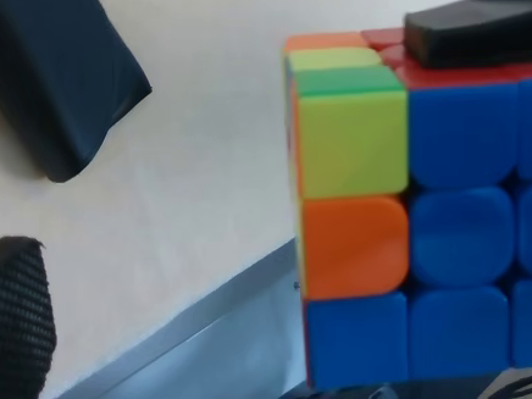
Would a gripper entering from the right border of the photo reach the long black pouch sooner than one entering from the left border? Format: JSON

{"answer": "no"}

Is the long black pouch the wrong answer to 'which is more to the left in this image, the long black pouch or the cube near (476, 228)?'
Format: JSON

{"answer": "no"}

